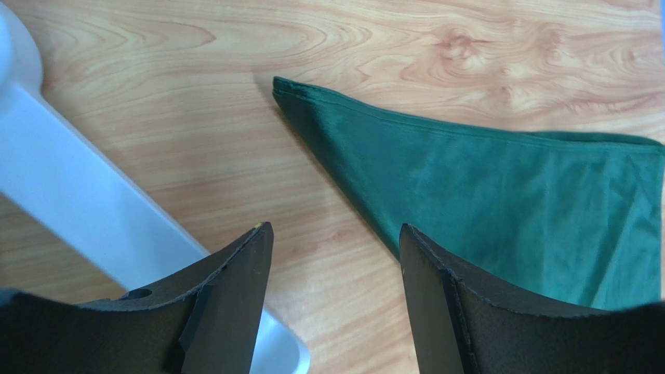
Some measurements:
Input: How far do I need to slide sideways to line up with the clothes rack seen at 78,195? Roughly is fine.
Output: 9 cm to the left.
